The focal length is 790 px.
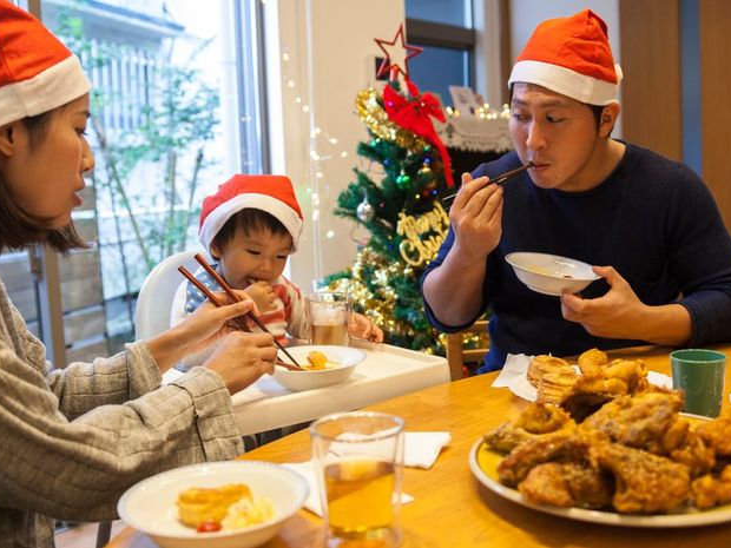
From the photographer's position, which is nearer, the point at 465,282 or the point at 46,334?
the point at 465,282

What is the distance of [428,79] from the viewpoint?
512cm

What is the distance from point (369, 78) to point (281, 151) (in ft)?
1.95

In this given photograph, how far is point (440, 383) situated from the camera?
171 centimetres

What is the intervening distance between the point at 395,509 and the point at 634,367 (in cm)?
44

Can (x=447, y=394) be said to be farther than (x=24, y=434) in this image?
Yes

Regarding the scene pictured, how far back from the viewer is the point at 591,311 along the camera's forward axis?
5.08 feet

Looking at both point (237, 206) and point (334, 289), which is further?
point (334, 289)

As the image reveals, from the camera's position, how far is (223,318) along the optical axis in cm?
150

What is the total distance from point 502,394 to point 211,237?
1039 mm

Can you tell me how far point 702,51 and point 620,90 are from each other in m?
0.62

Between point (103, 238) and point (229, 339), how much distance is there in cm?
210

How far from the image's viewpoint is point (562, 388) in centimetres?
124

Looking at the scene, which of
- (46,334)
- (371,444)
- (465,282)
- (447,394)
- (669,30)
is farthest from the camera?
(669,30)

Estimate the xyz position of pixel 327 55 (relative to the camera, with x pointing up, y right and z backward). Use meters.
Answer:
(1.03, -0.18, -3.71)

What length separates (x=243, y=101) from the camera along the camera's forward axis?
3.77 m

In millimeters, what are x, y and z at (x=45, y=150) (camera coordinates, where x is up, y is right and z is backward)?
(183, -473, -1174)

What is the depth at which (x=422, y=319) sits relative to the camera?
3.14 m

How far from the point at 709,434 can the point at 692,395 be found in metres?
0.32

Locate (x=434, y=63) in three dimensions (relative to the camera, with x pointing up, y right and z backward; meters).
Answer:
(1.38, 0.45, -5.14)

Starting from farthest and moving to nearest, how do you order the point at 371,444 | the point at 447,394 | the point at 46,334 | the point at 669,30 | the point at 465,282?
the point at 669,30
the point at 46,334
the point at 465,282
the point at 447,394
the point at 371,444

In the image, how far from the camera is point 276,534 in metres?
0.88

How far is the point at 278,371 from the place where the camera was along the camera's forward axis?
5.05ft
